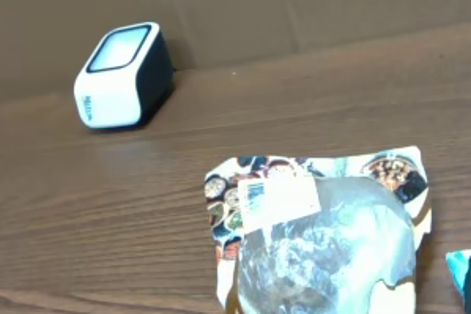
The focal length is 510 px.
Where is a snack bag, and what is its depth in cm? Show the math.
Pixel: (318, 220)
Edge pixels: (217, 268), (415, 257)
Span in the image = √((415 - 217)² + (268 - 257)²) = 198 px
Real span ≈ 11.5 cm
Distance from the camera = focal length × real span / span in the image = 510 × 11.5 / 198 = 29.6 cm
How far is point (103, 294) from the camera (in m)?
0.373
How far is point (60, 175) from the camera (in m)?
0.557
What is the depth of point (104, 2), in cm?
70.9
